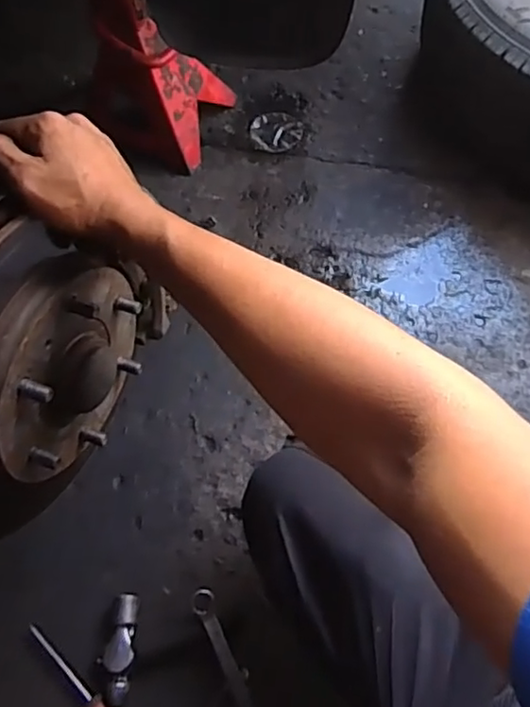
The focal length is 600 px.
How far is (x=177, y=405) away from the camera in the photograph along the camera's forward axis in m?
0.919

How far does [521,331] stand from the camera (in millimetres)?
928

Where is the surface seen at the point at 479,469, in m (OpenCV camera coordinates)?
(0.088, 0.046, 0.256)

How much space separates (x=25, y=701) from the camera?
77.5cm

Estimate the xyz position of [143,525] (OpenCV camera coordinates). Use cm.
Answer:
(-16.4, 22.5, 86.0)

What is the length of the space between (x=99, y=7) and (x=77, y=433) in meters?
0.739

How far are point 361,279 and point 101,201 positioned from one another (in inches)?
25.39

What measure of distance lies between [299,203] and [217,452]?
1.523ft

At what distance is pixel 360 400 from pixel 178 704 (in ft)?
2.002

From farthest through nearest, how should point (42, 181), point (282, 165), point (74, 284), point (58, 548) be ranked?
point (282, 165) > point (58, 548) > point (74, 284) > point (42, 181)

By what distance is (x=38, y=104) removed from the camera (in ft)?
4.038

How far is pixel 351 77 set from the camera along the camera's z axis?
1193 millimetres

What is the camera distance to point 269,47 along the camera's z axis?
71.5cm

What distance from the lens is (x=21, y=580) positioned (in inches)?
31.60

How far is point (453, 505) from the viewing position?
0.255 m

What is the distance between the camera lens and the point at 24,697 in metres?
0.776

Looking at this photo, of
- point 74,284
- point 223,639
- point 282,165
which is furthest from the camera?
point 282,165

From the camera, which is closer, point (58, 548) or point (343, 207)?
point (58, 548)

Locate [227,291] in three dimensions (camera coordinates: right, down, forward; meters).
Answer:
(-0.023, -0.039, 0.364)

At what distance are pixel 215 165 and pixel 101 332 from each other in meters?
0.689

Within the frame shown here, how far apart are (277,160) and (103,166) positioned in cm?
74.9

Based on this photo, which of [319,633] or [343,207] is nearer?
[319,633]
